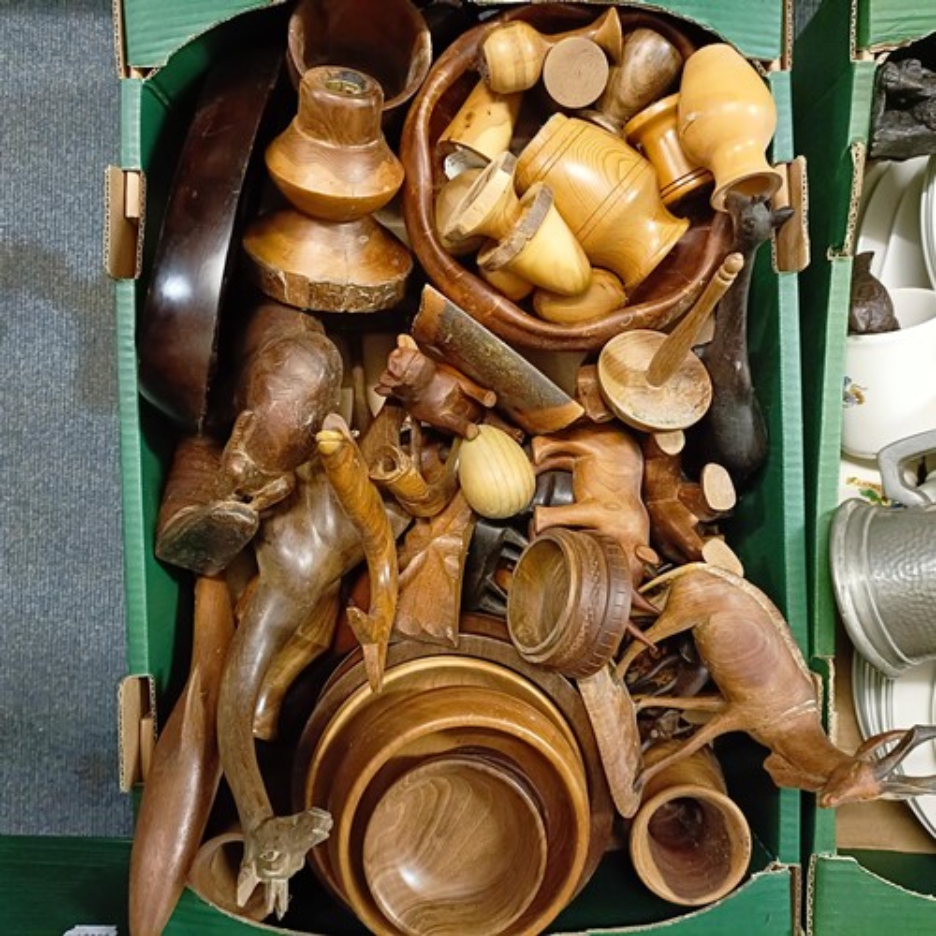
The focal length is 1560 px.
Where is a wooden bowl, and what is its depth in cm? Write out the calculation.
Pixel: (476, 648)
Edge pixels: (330, 678), (596, 745)
Size in pixels = sqrt((596 - 330)^2 + (745 - 678)^2) = 274 px
True size: about 15.8 cm
Distance = focal length * true size / size in pixels = 1560 * 15.8 / 274 = 90.0 cm
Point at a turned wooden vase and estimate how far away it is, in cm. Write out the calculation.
Pixel: (601, 195)
Edge pixels: (541, 128), (659, 261)
Size in pixels = sqrt((659 - 541)^2 + (261 - 128)^2) = 178 px
True size: about 10.3 cm
Distance = focal length * true size / size in pixels = 1560 * 10.3 / 178 = 90.3 cm
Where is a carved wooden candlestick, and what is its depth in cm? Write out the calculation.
Pixel: (332, 203)
Edge pixels: (326, 309), (337, 68)
Size in pixels = sqrt((337 - 326)^2 + (309 - 68)^2) = 241 px
True size: about 14.0 cm
Distance = focal length * true size / size in pixels = 1560 * 14.0 / 241 = 90.6 cm
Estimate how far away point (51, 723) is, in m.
1.23
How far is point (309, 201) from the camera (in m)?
0.89
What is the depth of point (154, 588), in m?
0.93
